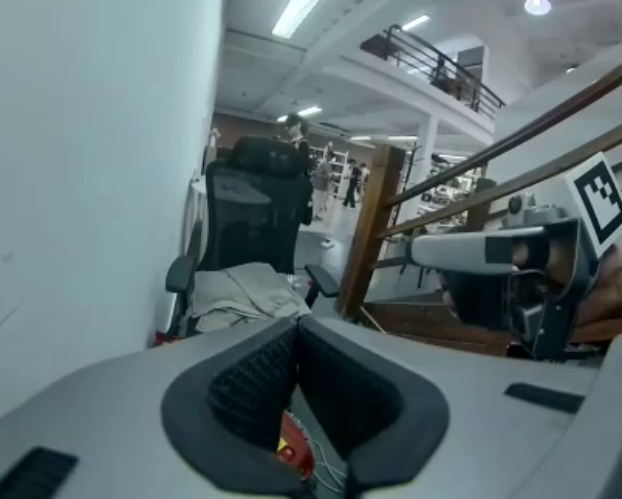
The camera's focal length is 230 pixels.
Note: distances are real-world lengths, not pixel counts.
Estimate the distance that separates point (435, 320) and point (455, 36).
about 548.4cm
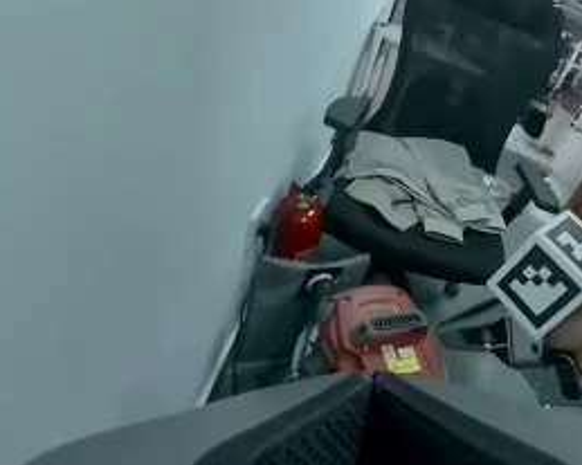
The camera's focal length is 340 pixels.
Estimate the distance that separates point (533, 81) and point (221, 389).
about 136.5cm
